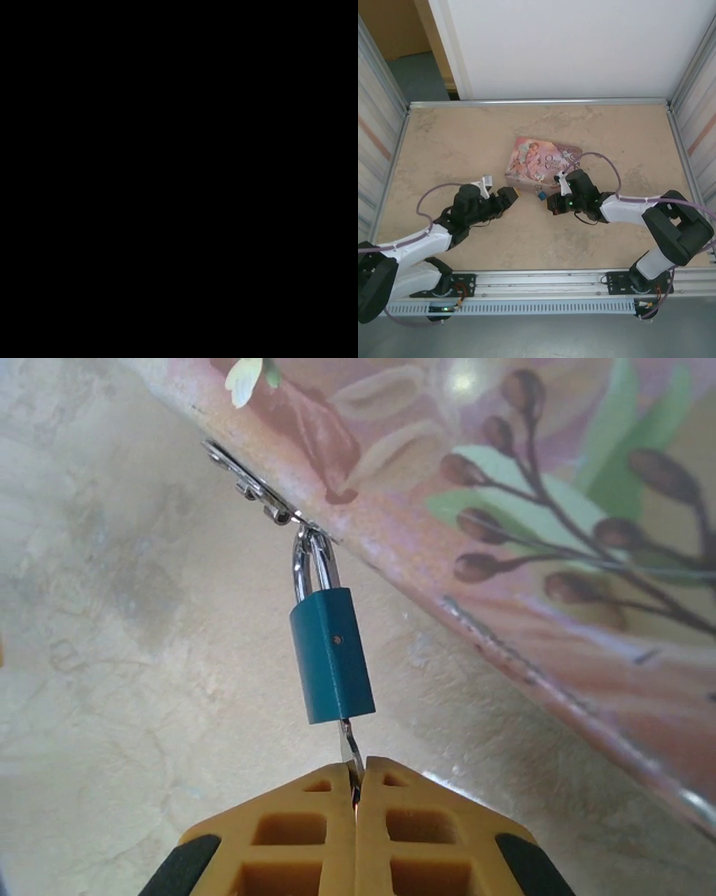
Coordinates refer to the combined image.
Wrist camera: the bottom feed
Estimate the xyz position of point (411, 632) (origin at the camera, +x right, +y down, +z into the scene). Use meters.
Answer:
(0.016, 0.002, 0.134)

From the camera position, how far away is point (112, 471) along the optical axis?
0.876ft

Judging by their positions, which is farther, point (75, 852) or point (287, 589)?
point (75, 852)

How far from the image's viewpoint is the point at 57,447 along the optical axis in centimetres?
32.7

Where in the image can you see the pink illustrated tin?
(526, 526)

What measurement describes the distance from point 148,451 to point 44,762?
194mm

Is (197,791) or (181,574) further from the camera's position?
(181,574)

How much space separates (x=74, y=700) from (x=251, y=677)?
5.80 inches

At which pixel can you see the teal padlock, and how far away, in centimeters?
(332, 658), 8.6 centimeters

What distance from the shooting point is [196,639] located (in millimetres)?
194

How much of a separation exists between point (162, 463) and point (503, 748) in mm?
222

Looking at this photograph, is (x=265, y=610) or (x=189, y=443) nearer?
(x=265, y=610)

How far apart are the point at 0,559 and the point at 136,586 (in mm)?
224

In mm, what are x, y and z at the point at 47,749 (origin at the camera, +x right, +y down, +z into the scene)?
(-189, 75, 261)

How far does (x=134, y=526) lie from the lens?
241 millimetres

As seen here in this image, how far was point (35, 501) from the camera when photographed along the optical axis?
33.2 centimetres

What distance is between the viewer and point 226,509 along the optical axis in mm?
196

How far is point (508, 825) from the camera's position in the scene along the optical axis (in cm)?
6.7

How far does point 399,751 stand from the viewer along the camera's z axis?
0.131m

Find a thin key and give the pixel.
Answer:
(349,744)
